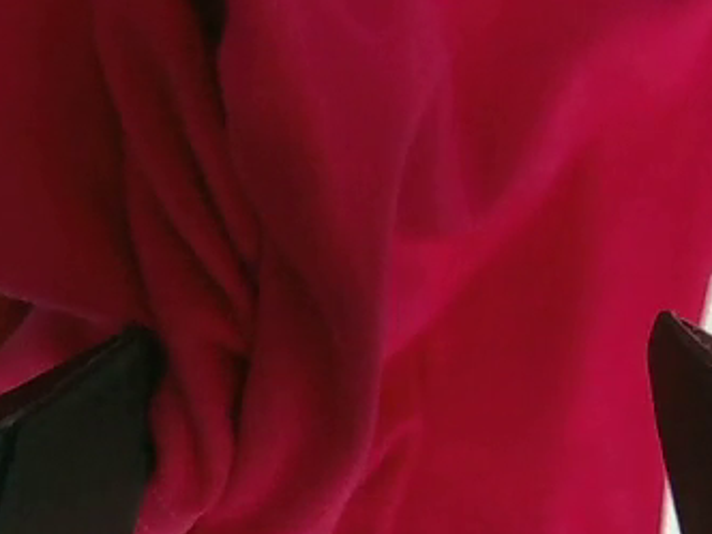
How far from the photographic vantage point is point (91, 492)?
119 millimetres

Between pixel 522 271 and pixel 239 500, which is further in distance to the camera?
pixel 522 271

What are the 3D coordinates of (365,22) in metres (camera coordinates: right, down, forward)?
(0.001, -0.035, 0.121)

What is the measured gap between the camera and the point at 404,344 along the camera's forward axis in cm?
20.1

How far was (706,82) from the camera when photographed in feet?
0.664

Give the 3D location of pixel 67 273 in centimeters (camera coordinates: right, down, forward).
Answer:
(-4.4, 0.1, 13.1)

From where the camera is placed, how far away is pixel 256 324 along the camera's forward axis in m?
0.123

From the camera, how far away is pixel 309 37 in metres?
0.113

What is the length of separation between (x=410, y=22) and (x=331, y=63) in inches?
0.67

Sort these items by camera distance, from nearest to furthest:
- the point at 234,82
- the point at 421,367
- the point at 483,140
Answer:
1. the point at 234,82
2. the point at 483,140
3. the point at 421,367

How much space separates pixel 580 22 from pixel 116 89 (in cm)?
9.5

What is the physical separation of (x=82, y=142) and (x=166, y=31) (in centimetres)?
2.7

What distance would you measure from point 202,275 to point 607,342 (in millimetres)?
130

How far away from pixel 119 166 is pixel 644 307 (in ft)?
0.484

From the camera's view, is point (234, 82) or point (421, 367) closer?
point (234, 82)

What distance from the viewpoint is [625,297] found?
0.710ft

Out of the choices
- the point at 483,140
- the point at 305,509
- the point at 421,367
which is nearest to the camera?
the point at 305,509

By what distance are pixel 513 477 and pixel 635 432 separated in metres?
0.040

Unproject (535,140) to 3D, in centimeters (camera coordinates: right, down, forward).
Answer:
(3.5, -2.4, 16.0)

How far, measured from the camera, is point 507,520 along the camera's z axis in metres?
0.221

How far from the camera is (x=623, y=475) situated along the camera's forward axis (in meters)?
0.233

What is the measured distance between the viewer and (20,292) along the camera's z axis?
0.131 metres

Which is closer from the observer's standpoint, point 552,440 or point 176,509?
point 176,509
